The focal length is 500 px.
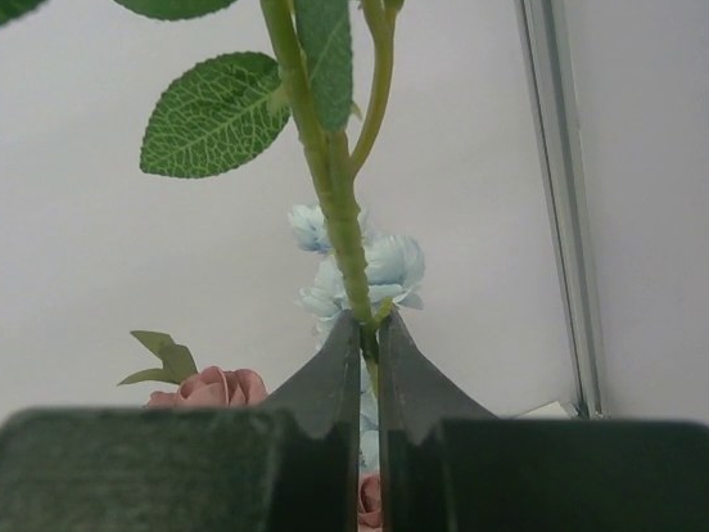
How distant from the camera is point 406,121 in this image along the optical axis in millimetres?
471

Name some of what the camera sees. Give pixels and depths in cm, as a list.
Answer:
- leafy stem (334, 193): 9.8 cm

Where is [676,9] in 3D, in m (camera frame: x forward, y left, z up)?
(0.296, -0.198, 0.158)

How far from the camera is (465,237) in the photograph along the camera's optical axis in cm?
54.1

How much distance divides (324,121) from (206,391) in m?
0.172

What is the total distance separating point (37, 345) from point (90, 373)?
0.194ft

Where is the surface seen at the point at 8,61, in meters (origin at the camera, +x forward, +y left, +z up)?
(0.402, 0.272, 0.161)

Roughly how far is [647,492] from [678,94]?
0.372 m

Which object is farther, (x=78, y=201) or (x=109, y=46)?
(x=78, y=201)

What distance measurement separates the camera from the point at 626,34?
13.71 inches

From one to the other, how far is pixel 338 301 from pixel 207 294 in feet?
0.815

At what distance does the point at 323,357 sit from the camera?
104 millimetres

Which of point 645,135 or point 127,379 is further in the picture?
point 127,379

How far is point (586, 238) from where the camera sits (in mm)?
531

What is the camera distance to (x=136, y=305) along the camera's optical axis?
0.519 metres

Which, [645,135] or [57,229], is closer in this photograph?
[645,135]

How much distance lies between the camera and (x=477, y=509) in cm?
2.9

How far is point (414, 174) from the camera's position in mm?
496
